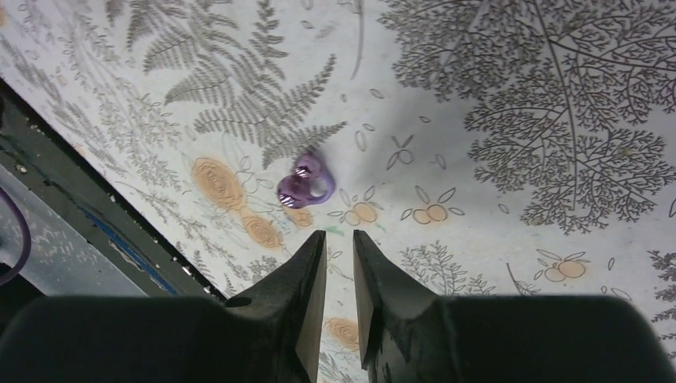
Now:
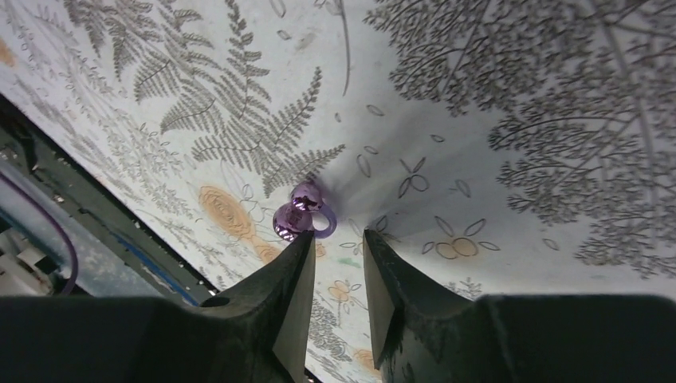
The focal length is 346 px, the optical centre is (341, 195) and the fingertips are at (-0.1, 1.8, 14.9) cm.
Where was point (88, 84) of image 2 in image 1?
[91, 51]
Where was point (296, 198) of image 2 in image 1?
[299, 167]
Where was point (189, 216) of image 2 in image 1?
[176, 188]
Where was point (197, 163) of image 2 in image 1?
[197, 134]
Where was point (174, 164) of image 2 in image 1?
[171, 135]
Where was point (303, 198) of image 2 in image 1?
[305, 167]
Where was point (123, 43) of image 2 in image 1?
[144, 16]
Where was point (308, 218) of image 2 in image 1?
[307, 186]
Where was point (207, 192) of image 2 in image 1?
[202, 164]
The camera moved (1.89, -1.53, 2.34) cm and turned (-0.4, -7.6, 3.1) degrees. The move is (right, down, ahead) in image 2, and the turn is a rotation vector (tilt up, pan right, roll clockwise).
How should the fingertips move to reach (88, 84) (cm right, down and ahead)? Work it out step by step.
In image 1: (91, 51)
Lens distortion: small
Without the rotation = (91, 51) rotated by (0.4, 7.6, -3.1) degrees = (148, 71)
Parallax in x = 148 - 88 = 60 px
Pixels from centre = 148 - 341 = -193 px
Depth = (focal length × move right - pixels from centre × move ahead) / parallax = (346 × 1.89 - (-193) × 2.34) / 60 = (653.94 - (-451.62)) / 60 = 1105.56 / 60 = 18.4 cm
Right of the camera ≈ -13.6 cm
Down from the camera ≈ -6.0 cm
From the fingertips = (right, down, depth) - fingertips = (-13.6, -6.0, 18.4) - (-0.1, 1.8, 14.9) = (-13.5, -7.8, 3.5) cm
Would closing now pinch that exact spot? no
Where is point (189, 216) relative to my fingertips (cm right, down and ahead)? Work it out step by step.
In image 1: (176, 188)
Lens distortion: small
Without the rotation = (176, 188) rotated by (0.4, 7.6, -3.1) degrees = (229, 193)
Parallax in x = 229 - 189 = 40 px
Pixels from centre = 229 - 341 = -112 px
Depth = (focal length × move right - pixels from centre × move ahead) / parallax = (346 × 1.89 - (-112) × 2.34) / 40 = (653.94 - (-262.08)) / 40 = 916.02 / 40 = 22.9 cm
Right of the camera = (x - centre x) × depth / focal length = (189 - 341) × 22.9 / 346 = -10.1 cm
Down from the camera = (y - centre y) × depth / focal length = (216 - 195) × 22.9 / 346 = 1.4 cm
From the fingertips = (right, down, depth) - fingertips = (-10.1, 1.4, 22.9) - (-0.1, 1.8, 14.9) = (-10.0, -0.4, 8.0) cm
Would closing now pinch that exact spot? no
